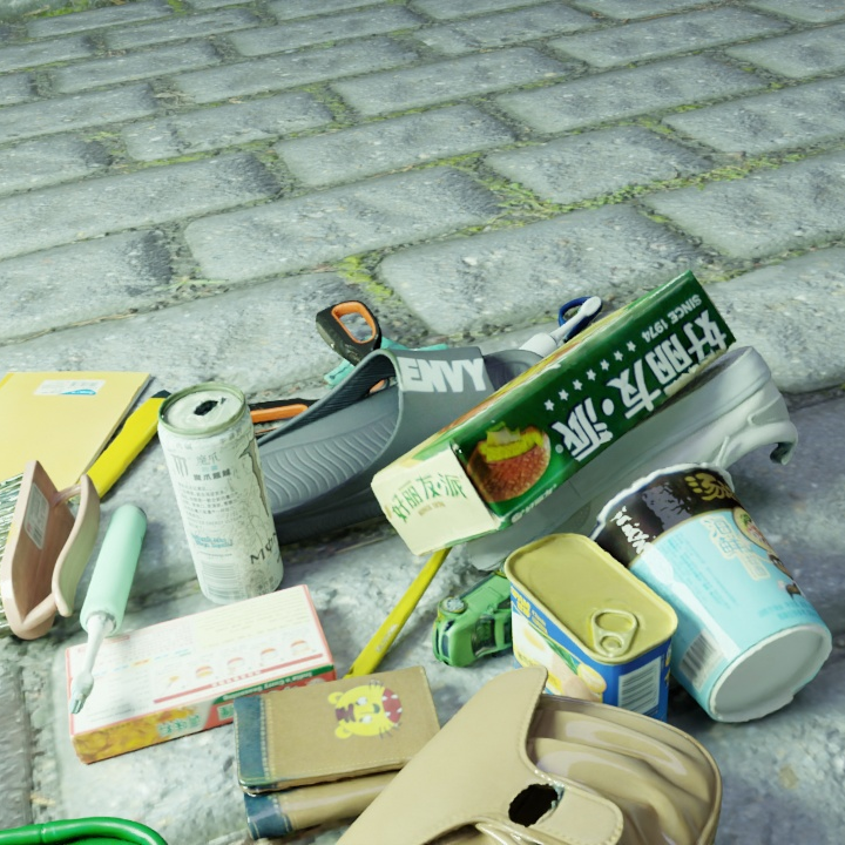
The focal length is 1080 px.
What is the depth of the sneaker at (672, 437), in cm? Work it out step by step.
Edges: (477, 569), (762, 359)
Actual span across the view ≈ 24.0 cm
Span in the image = √((762 − 477)² + (569 − 359)²) = 354 px
Distance from the camera = focal length × actual span / span in the image = 1080 × 24.0 / 354 = 73.2 cm
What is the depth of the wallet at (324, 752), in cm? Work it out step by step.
Edges: (237, 767), (441, 726)
Actual span across the view ≈ 11.5 cm
Span in the image = √((441 − 237)² + (767 − 726)²) = 208 px
Distance from the camera = focal length × actual span / span in the image = 1080 × 11.5 / 208 = 59.7 cm
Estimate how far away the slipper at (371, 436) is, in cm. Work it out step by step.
Edges: (279, 541), (528, 349)
Actual span across the view ≈ 22.5 cm
Span in the image = √((528 − 279)² + (541 − 349)²) = 314 px
Distance from the camera = focal length × actual span / span in the image = 1080 × 22.5 / 314 = 77.4 cm
